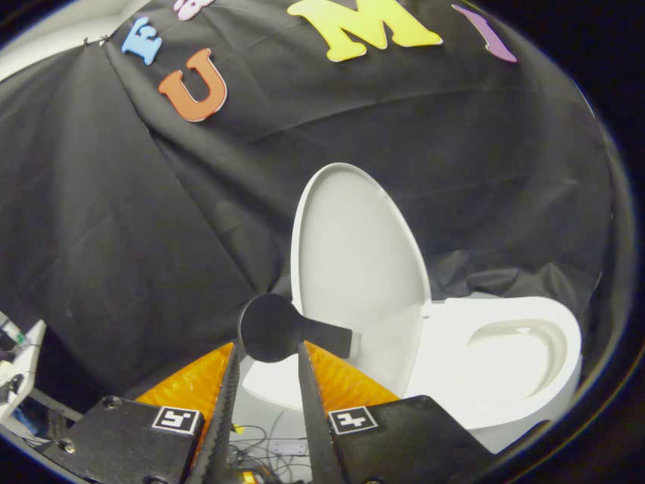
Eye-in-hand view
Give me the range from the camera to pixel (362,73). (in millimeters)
about 583 mm
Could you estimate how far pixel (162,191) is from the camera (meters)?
about 0.83 m
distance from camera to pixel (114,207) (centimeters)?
about 67 cm
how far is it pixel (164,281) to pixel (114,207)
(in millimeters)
about 421 mm
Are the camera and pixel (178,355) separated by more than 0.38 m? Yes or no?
yes
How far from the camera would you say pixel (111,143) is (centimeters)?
about 60 cm
